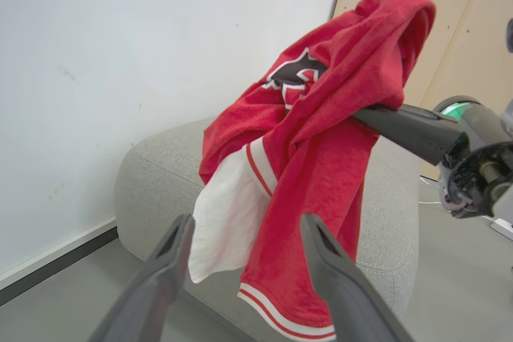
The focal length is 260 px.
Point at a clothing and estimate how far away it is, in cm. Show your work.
Position in the image: (286, 144)
Edges: (213, 122), (365, 169)
Size in the image = sqrt((365 - 213)^2 + (169 - 122)^2) = 159 px
Physical size ≈ 11.9 cm
Distance = focal length * physical size / size in the image = 260 * 11.9 / 159 = 19.5 cm
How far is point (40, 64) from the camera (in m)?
0.429
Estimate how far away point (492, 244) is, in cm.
97.8
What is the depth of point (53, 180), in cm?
53.2
